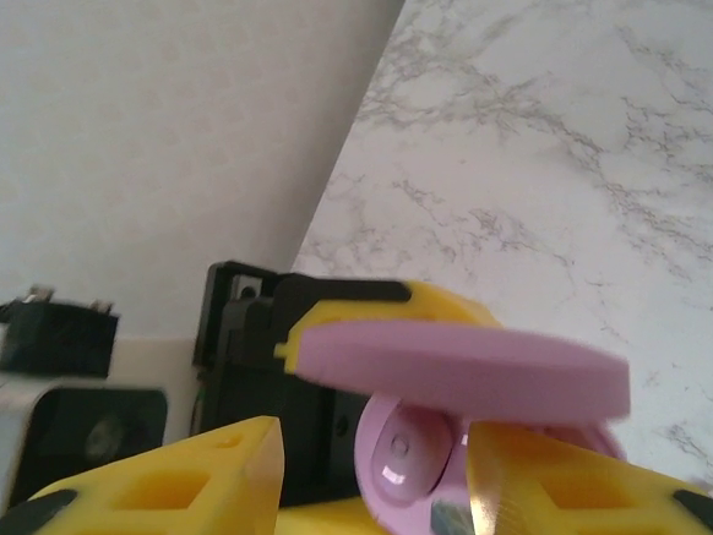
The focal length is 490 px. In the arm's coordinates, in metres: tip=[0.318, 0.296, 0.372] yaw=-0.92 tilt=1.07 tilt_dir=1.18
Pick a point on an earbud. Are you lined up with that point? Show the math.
Earbud: at (412, 453)
Where the gripper would land if it went straight down: (424, 441)
Error right in the picture ≈ -0.003 m
Error up in the picture ≈ -0.003 m
Picture right, in the arm's axes = (cos(yaw), sin(yaw)) = (cos(-0.92), sin(-0.92)) = (0.606, -0.796)
Picture up, in the arm's axes = (-sin(yaw), cos(yaw)) = (0.796, 0.606)
Move = error right × picture right + error up × picture up = -0.003 × (0.606, -0.796) + (-0.003) × (0.796, 0.606) = (-0.004, 0.001) m
Target = tip + move = (0.318, 0.296) + (-0.004, 0.001) = (0.314, 0.297) m
Length of the move = √((-0.004)² + 0.001²) = 0.004 m
Lined up (within 0.02 m)? 0.004 < 0.02, so yes
